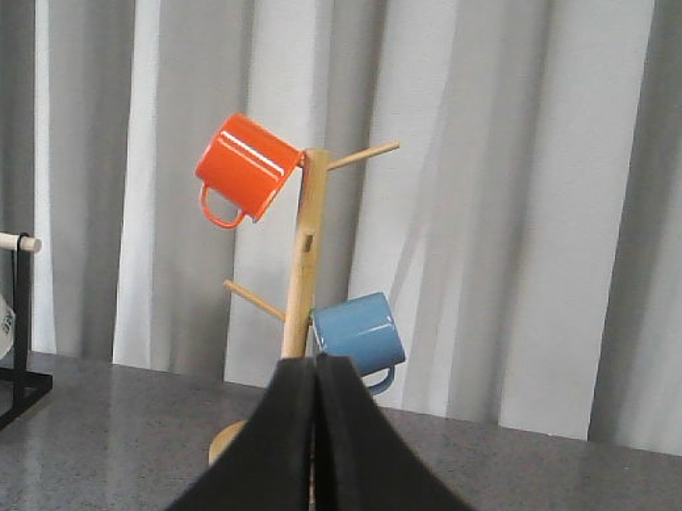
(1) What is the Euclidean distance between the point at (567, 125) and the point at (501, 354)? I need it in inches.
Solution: About 9.9 inches, straight-line.
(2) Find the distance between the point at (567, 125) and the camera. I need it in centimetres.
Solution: 65.2 centimetres.
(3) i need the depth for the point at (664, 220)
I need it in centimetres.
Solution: Its depth is about 67.1 centimetres.
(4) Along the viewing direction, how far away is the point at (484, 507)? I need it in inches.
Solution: Close to 22.7 inches.
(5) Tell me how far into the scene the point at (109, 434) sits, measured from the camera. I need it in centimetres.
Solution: Estimated at 61.3 centimetres.
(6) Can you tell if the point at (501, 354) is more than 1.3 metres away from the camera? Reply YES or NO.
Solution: NO
